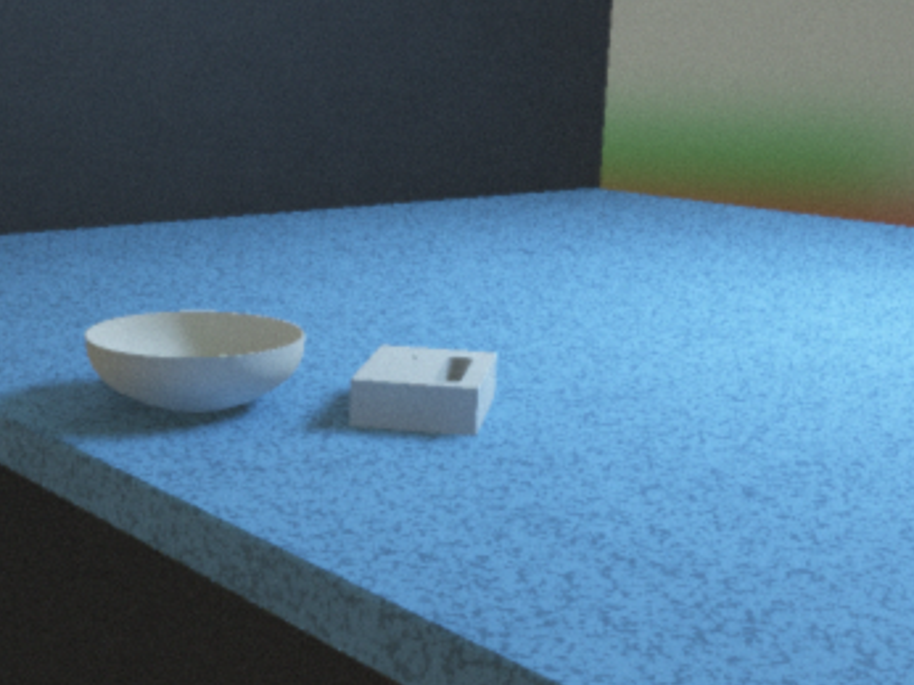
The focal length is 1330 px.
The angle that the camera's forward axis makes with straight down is 78 deg.
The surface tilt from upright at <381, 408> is 0 deg.
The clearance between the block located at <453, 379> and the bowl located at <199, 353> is 3.3 cm.
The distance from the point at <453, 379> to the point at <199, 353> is 15.0 cm.
